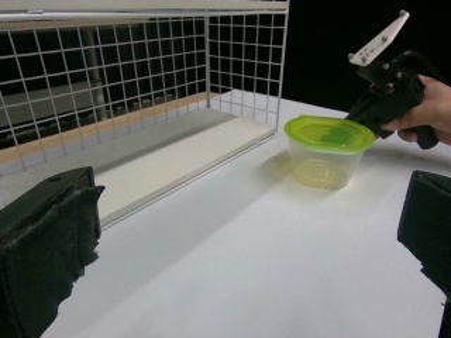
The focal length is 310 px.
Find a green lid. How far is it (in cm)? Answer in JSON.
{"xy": [326, 134], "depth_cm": 40.2}
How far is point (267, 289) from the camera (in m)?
0.240
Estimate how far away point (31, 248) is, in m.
0.061
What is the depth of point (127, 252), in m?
0.273
